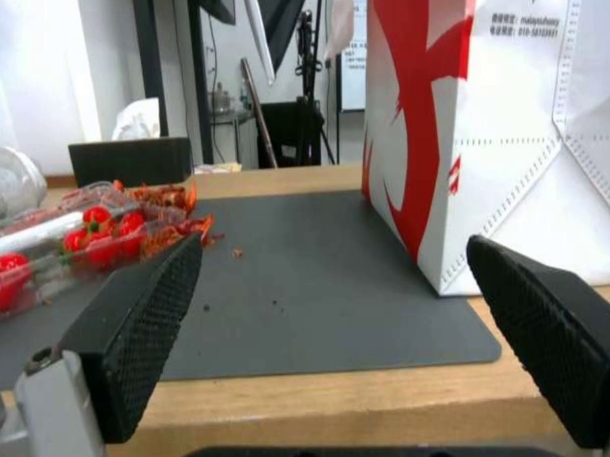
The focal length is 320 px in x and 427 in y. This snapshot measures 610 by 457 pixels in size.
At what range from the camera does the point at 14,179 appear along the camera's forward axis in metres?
0.504

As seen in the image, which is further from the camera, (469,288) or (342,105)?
(342,105)

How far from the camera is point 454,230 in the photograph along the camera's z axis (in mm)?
255

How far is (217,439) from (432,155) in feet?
0.744

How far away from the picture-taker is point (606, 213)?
261mm

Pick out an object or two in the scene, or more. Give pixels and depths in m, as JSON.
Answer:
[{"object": "bag", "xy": [490, 121], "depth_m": 0.237}]

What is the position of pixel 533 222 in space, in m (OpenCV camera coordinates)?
(0.189, -0.003, 0.260)

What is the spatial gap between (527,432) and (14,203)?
68.9 cm

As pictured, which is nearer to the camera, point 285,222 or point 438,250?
point 438,250

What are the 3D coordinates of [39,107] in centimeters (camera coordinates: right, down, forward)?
(-61.5, -21.2, 73.5)

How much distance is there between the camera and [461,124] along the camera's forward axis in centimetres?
23.5

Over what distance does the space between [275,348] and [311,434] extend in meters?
0.059

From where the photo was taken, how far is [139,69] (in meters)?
0.975

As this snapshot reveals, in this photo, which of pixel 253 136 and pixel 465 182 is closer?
pixel 465 182

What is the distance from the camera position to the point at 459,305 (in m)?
0.264

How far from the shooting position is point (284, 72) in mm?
2736

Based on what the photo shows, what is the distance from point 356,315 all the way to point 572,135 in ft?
0.662

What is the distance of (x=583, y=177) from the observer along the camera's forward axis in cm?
25.4
